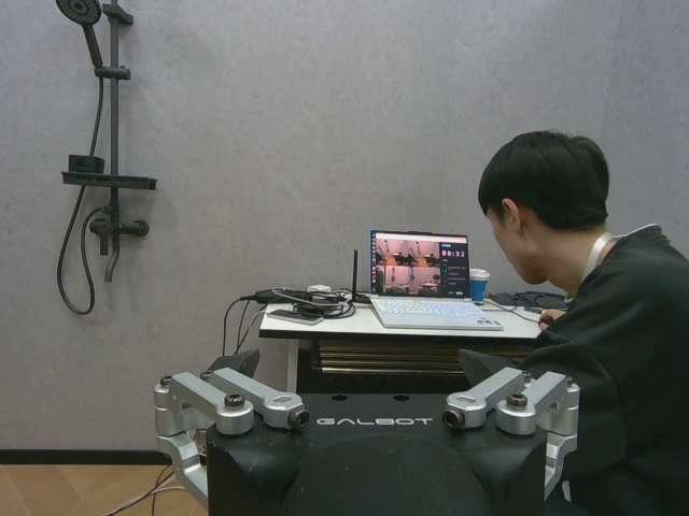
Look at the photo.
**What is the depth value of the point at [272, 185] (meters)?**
Close to 1.569 meters.

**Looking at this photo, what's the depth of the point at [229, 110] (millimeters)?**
1520 millimeters from the camera.

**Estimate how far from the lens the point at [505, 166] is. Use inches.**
27.5 inches or so.

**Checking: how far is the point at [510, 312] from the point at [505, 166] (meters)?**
Roughly 0.883 meters.

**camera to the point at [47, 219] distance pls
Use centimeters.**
Looks like 151.6 centimeters.

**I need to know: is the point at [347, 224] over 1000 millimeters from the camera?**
Yes

